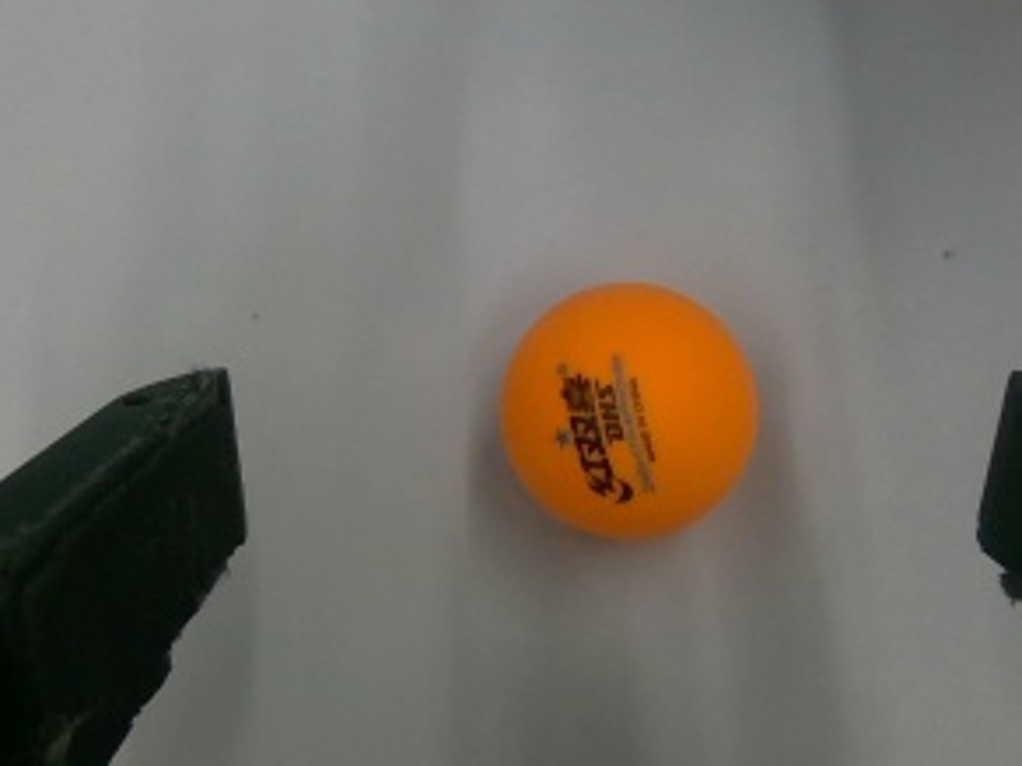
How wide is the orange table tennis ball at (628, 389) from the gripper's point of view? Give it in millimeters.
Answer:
38 mm or so.
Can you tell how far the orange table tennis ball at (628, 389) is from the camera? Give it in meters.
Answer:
That's 0.106 m.
